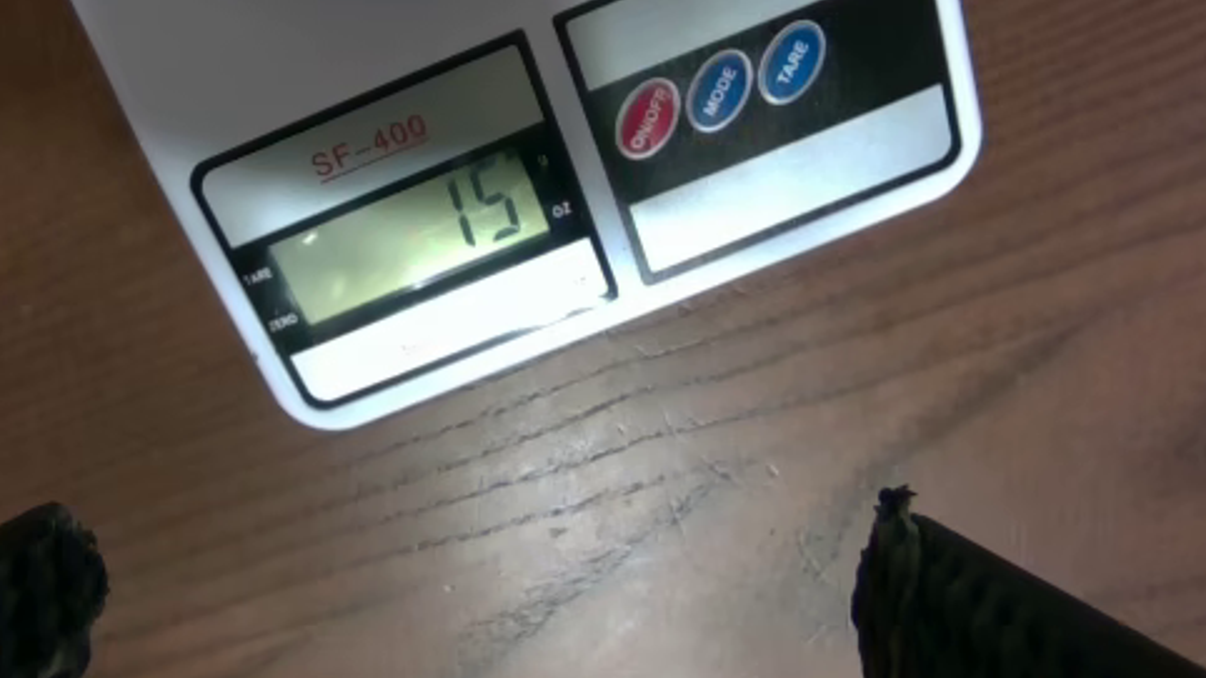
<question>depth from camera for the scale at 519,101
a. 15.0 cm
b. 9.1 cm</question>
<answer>a. 15.0 cm</answer>
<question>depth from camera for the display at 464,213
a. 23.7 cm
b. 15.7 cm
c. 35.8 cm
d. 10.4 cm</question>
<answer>b. 15.7 cm</answer>
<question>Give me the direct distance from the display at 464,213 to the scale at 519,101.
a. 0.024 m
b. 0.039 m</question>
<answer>a. 0.024 m</answer>
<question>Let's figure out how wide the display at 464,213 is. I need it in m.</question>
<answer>0.018 m</answer>
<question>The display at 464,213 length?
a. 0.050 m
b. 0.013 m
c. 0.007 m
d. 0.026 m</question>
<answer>a. 0.050 m</answer>
